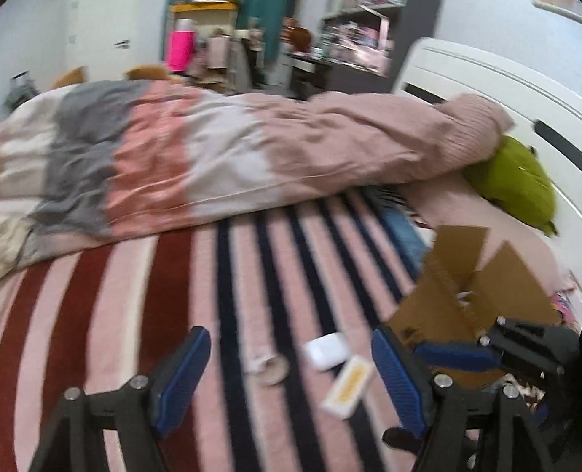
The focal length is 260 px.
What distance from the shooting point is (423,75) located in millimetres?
1017

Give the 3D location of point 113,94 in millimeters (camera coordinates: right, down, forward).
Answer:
(-387, -325, 407)

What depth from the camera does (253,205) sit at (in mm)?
462

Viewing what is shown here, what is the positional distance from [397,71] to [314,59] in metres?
0.525

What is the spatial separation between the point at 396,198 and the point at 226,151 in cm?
44.1

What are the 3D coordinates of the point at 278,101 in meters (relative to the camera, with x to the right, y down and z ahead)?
(-0.033, -0.370, 0.640)

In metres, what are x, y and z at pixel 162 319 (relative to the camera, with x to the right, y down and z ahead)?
(-0.170, 0.107, 0.297)

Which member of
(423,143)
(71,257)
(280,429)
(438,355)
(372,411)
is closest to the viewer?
(438,355)

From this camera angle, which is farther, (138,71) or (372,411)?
(138,71)

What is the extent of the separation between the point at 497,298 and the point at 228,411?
38.6 centimetres

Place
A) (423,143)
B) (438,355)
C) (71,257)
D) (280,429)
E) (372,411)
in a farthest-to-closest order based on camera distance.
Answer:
(423,143)
(71,257)
(372,411)
(280,429)
(438,355)

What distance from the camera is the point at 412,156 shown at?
1.602ft

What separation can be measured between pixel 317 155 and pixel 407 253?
0.864 ft

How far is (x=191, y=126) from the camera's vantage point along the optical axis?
17.03 inches

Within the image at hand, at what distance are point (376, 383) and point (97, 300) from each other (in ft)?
1.328

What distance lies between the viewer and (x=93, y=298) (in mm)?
289

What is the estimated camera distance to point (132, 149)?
0.376 m

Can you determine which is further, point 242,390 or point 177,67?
point 177,67

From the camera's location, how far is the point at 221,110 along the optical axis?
0.481 metres

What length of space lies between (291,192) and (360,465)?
0.444 m

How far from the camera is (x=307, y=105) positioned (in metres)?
0.662

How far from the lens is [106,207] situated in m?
0.364

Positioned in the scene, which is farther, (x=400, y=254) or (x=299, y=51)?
(x=299, y=51)
